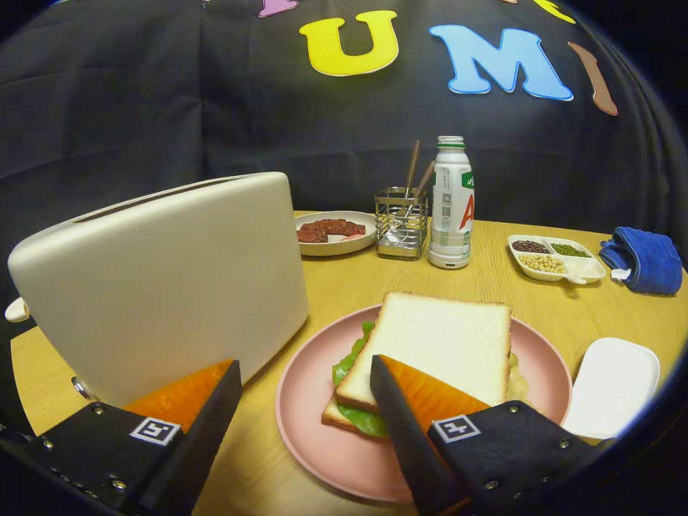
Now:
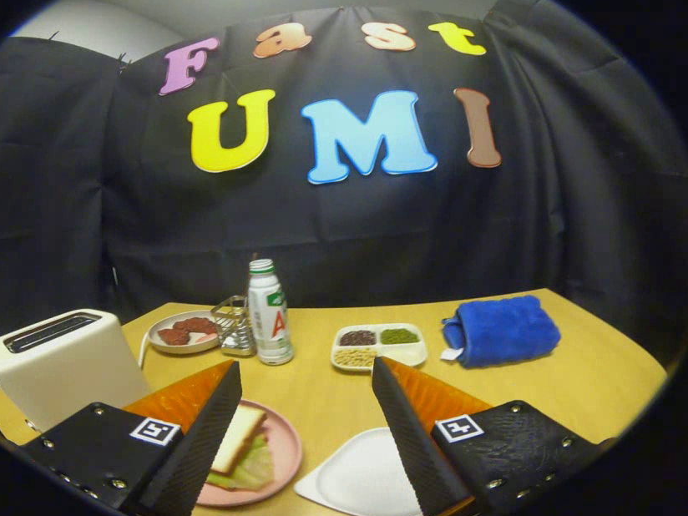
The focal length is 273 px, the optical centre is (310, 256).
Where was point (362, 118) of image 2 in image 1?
[494, 45]
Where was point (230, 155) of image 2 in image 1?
[357, 61]
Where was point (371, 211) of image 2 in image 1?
[515, 127]
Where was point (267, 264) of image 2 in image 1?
[457, 139]
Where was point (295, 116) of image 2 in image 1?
[420, 35]
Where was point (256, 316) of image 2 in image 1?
[445, 198]
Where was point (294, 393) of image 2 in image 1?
[489, 299]
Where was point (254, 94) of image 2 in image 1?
[373, 13]
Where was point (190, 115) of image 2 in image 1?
[302, 29]
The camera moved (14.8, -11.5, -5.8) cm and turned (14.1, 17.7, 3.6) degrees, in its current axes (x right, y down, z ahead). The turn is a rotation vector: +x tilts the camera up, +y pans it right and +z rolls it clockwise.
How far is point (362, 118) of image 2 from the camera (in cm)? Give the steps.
Match in image 1: (494, 45)
Lens distortion: too large to triangulate
Depth by eye ≈ 70.3 cm
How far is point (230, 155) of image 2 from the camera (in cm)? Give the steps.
Match in image 1: (357, 61)
Lens distortion: too large to triangulate
Depth by eye ≈ 77.9 cm
